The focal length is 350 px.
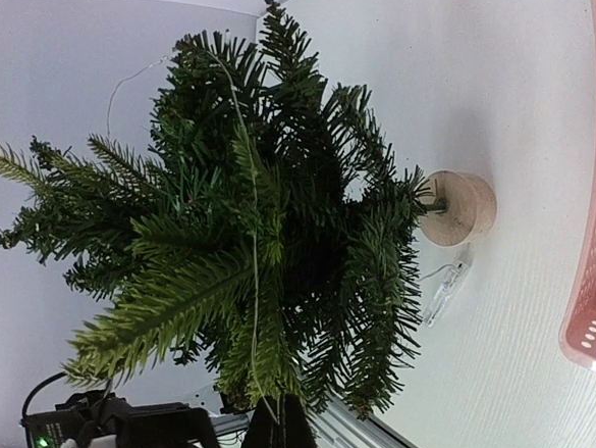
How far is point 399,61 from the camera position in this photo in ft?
1.330

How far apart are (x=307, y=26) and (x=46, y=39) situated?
50.4 centimetres

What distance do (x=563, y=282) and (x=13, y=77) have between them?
2.868 ft

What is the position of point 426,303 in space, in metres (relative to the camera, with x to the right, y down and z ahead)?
(0.157, 0.096, 0.401)

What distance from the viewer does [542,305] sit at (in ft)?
0.905

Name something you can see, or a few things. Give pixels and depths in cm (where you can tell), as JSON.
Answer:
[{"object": "thin light wire", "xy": [255, 251]}, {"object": "pale round pot", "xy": [462, 205], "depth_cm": 30.7}, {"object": "tree", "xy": [260, 221]}, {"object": "clear battery clip", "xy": [449, 285]}]

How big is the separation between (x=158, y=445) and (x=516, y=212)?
0.365 meters

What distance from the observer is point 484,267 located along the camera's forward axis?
0.333m

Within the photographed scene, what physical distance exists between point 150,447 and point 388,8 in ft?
1.779

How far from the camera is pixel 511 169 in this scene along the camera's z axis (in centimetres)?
30.1

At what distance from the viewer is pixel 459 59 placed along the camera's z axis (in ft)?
1.094

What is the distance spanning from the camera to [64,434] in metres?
0.214

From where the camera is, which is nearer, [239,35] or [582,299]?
[582,299]

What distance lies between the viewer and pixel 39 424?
0.683ft

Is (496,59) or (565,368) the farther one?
(496,59)

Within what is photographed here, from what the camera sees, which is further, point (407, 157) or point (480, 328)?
point (407, 157)

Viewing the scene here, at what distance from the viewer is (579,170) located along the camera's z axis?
0.793 feet

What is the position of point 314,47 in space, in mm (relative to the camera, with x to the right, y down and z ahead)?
(30, -303, 551)
